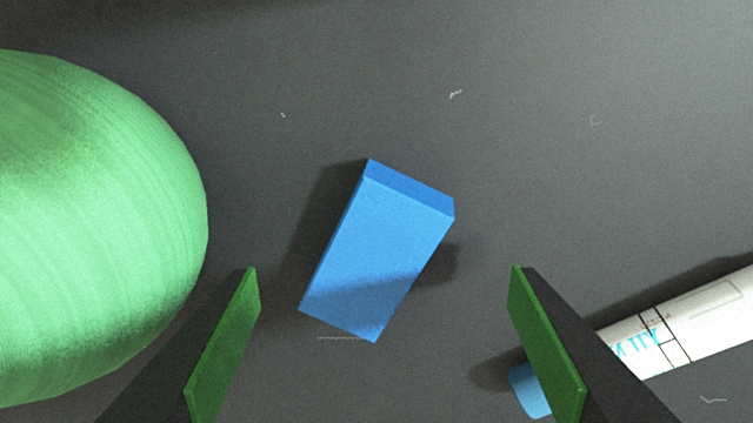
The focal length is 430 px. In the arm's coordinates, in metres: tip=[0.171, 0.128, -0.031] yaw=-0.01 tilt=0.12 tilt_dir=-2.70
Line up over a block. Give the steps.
Block: at (377, 250)
Going straight down, the gripper lands at: (385, 270)
Gap right in the image ≈ -0.002 m
Gap up in the image ≈ 0.005 m
Image right, in the arm's axes = (cos(yaw), sin(yaw)) = (cos(-0.01), sin(-0.01)) = (1.000, -0.010)
Image up, in the arm's axes = (-sin(yaw), cos(yaw)) = (0.010, 1.000)
Move = gap right × image right + gap up × image up = -0.002 × (1.000, -0.010) + 0.005 × (0.010, 1.000) = (-0.002, 0.005) m
Goal = tip + move = (0.171, 0.128) + (-0.002, 0.005) = (0.169, 0.133) m
Distance to move = √((-0.002)² + 0.005²) = 0.005 m
Lined up before the move (within 0.02 m)? 0.005 < 0.02, so yes
